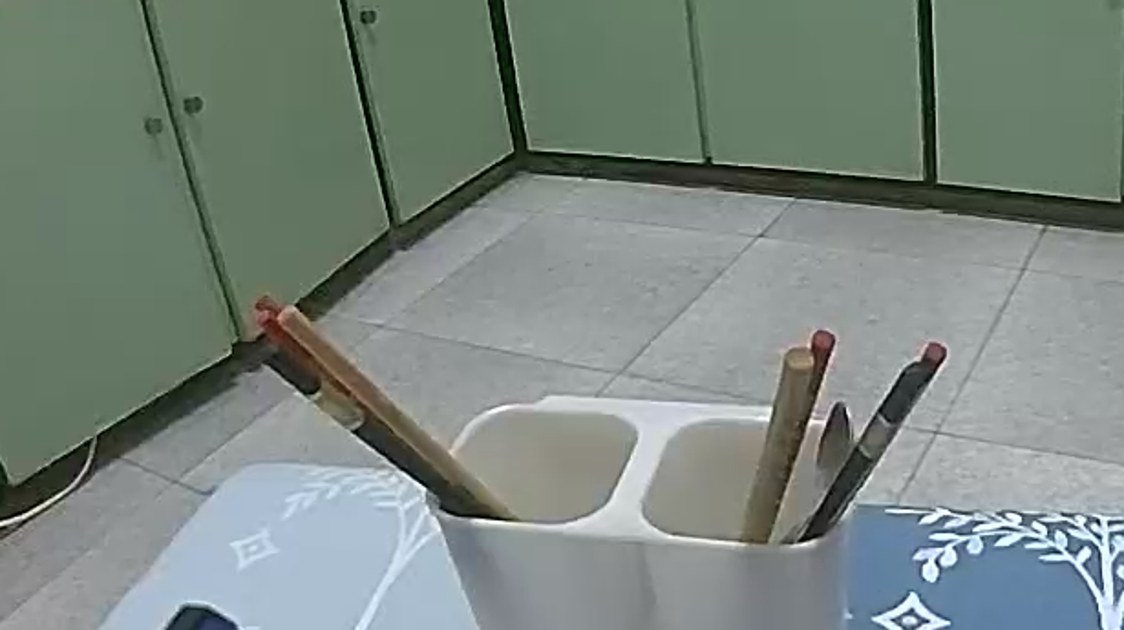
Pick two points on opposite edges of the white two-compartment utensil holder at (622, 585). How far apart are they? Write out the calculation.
True span ≈ 13.9 cm
Opposite edges: (456, 563), (843, 589)
Span in pixels = sqrt((843 - 456)^2 + (589 - 563)^2) = 388 px
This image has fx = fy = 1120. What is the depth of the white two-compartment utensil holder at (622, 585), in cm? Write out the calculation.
Depth = focal length * true span / span in pixels = 1120 * 13.9 / 388 = 40.1 cm
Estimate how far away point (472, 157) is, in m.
2.310
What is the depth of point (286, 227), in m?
1.840
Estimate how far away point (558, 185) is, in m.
2.382
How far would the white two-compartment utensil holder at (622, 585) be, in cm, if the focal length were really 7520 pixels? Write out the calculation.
Depth = focal length * true span / span in pixels = 7520 * 13.9 / 388 = 269.4 cm
